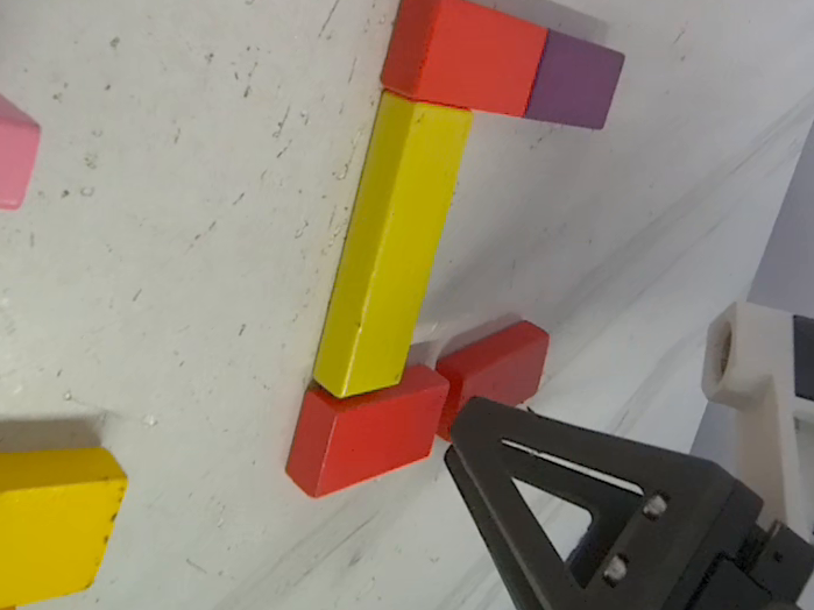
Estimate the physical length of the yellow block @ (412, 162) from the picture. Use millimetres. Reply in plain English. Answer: The longest side of the yellow block @ (412, 162) is approximately 88 millimetres.
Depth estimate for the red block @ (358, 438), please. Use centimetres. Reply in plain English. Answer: The red block @ (358, 438) appears at a camera distance of 25.7 centimetres.
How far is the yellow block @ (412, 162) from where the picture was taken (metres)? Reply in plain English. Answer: In camera coordinates, the yellow block @ (412, 162) has a depth of 0.230 metres.
